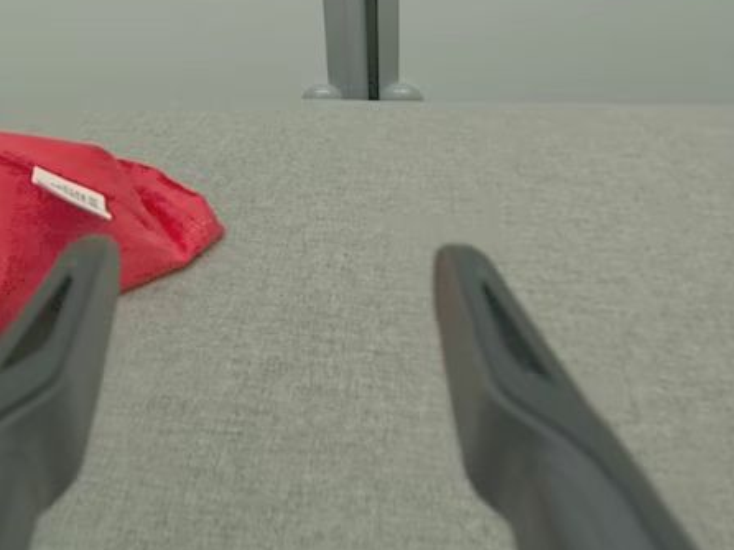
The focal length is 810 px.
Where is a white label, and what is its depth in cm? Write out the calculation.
Location: (50, 181)
Endpoints: (33, 175), (108, 209)
Apparent size = √((108 - 33)² + (209 - 175)²) = 82 px
True size ≈ 2.6 cm
Distance = focal length × true size / apparent size = 810 × 2.6 / 82 = 25.7 cm
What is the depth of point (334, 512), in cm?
19.9
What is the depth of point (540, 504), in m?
0.07
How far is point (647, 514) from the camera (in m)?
0.07
